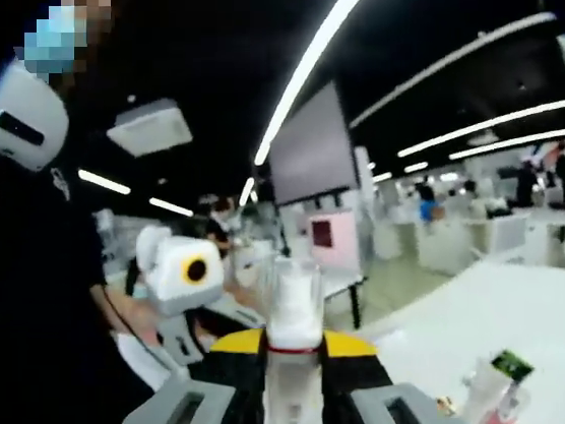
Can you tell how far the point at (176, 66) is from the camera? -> Approx. 5.4 feet
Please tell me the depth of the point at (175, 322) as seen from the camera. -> Approx. 0.5 feet
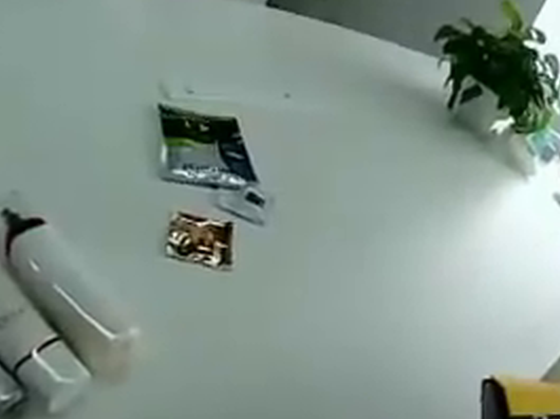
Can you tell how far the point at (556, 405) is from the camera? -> Approx. 0.3 feet
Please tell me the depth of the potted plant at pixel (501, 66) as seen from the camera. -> Approx. 3.3 feet
